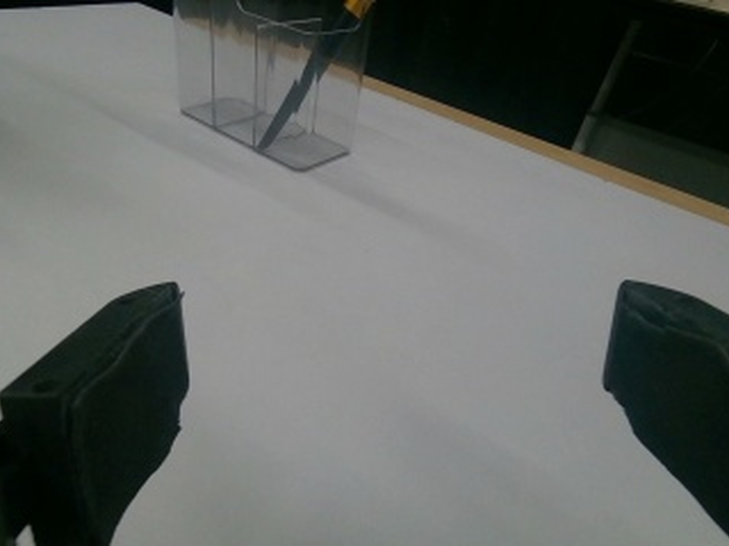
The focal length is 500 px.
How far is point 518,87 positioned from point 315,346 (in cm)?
162.9

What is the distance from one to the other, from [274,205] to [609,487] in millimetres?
214

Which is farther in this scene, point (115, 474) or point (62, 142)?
point (62, 142)

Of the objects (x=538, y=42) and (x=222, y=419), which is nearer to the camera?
(x=222, y=419)

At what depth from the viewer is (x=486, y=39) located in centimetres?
158.1

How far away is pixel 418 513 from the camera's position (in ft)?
0.520

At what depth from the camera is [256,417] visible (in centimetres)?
17.5

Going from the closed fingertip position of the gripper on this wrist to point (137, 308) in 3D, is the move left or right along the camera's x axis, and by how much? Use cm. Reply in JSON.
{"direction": "left", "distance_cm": 4.2}

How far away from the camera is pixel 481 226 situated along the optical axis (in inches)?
12.31

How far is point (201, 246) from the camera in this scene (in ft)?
0.810

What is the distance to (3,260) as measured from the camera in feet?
0.702

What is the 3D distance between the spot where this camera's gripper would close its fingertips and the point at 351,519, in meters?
0.081

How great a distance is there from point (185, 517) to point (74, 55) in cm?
44.3

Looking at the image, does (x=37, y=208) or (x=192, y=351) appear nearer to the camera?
(x=192, y=351)

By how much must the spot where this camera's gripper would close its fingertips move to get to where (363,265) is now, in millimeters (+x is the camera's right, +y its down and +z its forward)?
(-6, -11, 146)

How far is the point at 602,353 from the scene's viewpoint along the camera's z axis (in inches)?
9.28

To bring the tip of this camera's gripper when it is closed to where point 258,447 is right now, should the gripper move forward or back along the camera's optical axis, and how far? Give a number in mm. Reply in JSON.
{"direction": "forward", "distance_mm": 53}

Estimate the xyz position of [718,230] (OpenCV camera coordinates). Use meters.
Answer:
(0.256, -0.031, 0.364)

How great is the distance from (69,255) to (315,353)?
0.410ft

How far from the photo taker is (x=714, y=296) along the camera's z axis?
29.2 cm

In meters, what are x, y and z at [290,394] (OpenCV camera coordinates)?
(-0.028, 0.046, 0.186)

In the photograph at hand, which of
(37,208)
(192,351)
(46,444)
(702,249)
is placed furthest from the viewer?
(702,249)

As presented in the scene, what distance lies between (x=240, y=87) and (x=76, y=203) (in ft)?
0.421

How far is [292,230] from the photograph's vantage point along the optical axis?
0.893 ft

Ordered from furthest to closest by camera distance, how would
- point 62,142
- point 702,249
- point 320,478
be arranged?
point 702,249
point 62,142
point 320,478

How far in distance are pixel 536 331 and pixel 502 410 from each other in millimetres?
58

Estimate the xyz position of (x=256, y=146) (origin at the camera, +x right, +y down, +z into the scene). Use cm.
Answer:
(-7.5, -8.7, 33.8)
